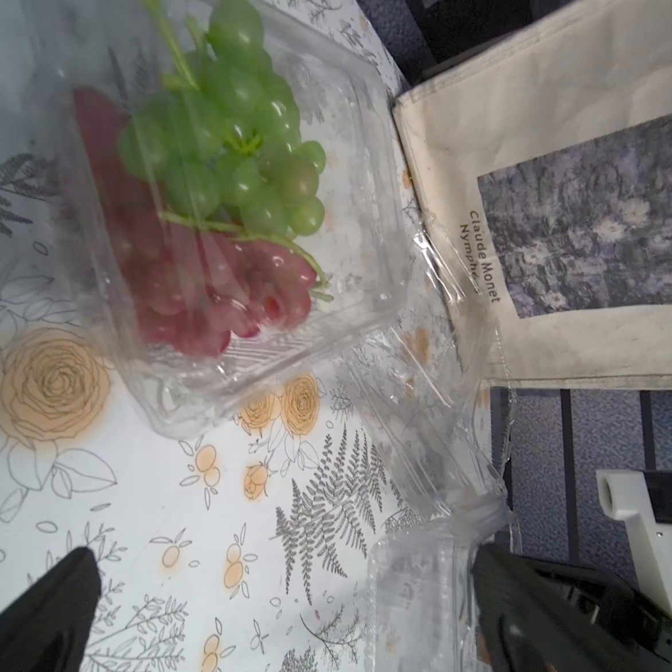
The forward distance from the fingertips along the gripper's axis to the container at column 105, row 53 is 14 cm.
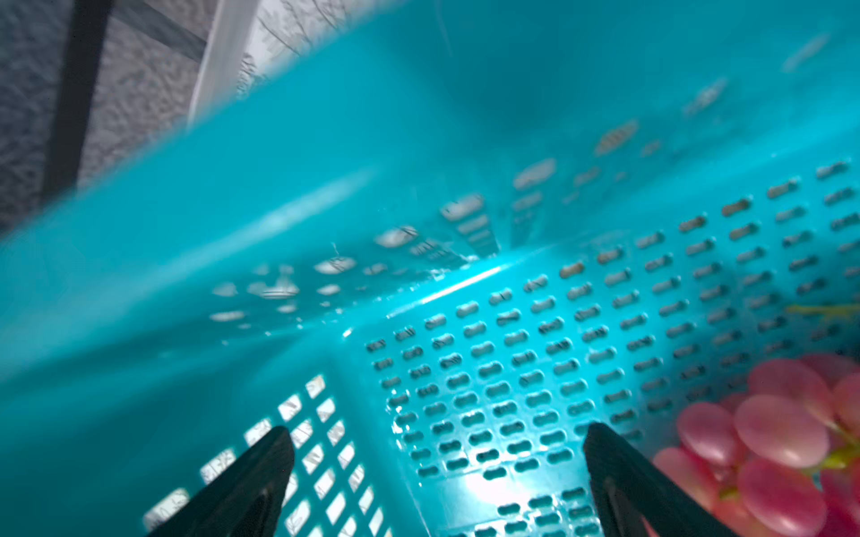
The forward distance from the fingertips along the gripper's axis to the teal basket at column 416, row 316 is 5 cm.
